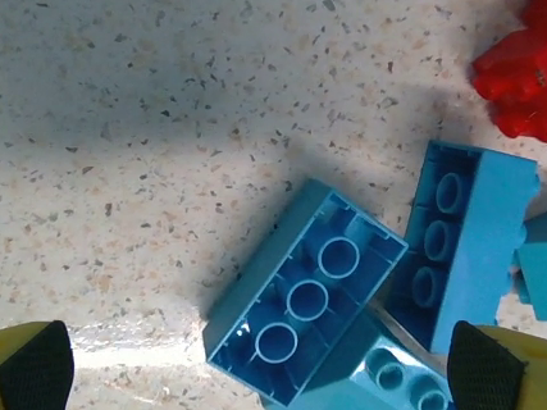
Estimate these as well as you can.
range to the blue brick at pixel (306, 285) from gripper tips = 0.066 meters
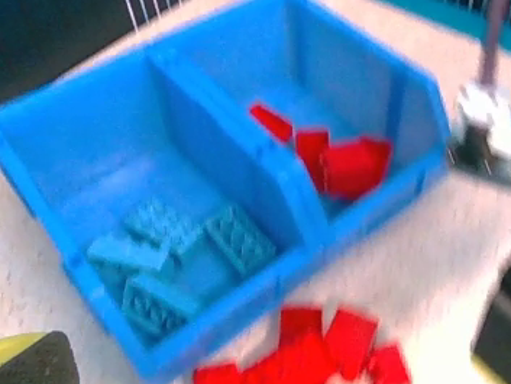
range to the blue brick at pixel (235, 232) from gripper tips = 0.385 meters
